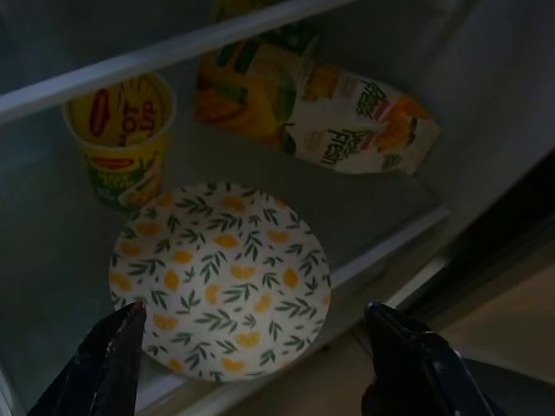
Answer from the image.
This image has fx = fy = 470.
Question: From the camera's viewpoint, should the juice pouch be moved right or left to close the sideways gap to the yellow noodle cup?
Answer: left

Question: Viewed from the camera, which direction does the yellow noodle cup move if it trades places with the juice pouch: right or left?
Answer: right

